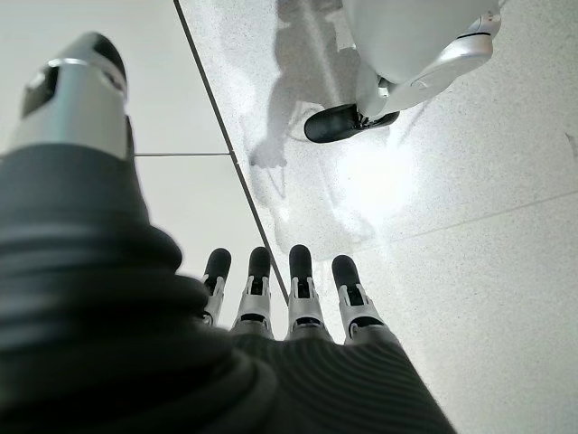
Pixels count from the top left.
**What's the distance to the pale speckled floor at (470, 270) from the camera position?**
0.59 meters

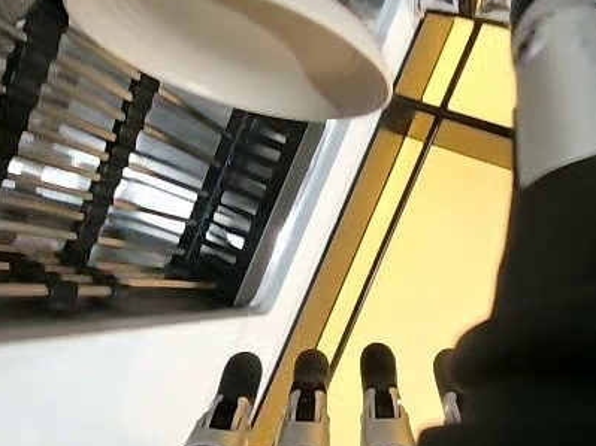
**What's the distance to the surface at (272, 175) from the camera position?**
0.45 meters

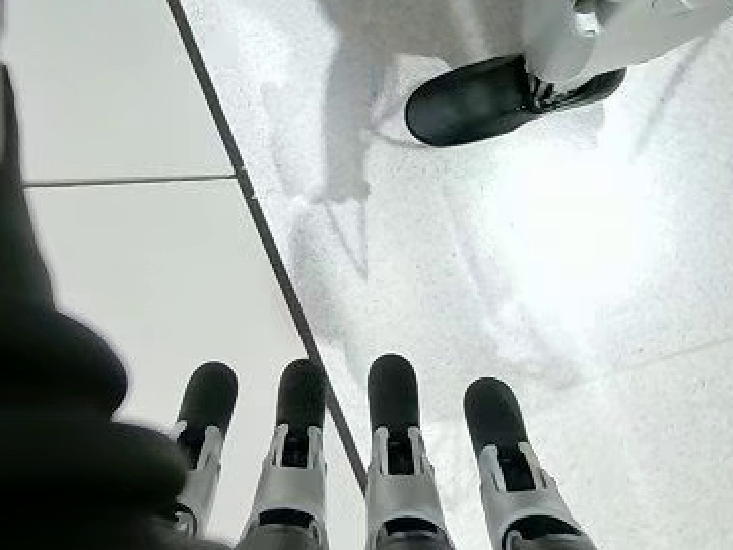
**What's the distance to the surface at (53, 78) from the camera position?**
0.33 meters

